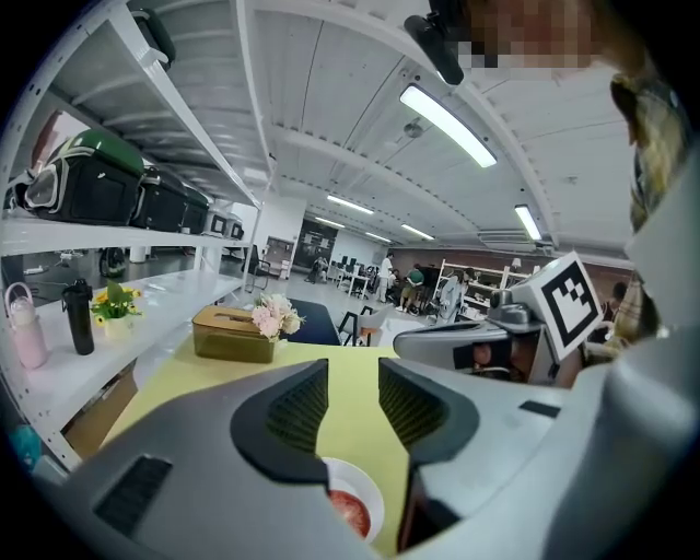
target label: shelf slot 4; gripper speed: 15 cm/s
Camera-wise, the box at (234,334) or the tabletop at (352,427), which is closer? tabletop
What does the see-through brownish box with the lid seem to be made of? Tinted clear plastic, with a wood-like lid
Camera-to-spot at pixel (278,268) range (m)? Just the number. 5.238
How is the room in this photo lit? Brightly, by ceiling lights
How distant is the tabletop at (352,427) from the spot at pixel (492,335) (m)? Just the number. 0.330
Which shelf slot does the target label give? Slot 4
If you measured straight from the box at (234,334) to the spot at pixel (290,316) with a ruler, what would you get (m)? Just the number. 0.144
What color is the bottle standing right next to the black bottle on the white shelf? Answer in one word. Pink
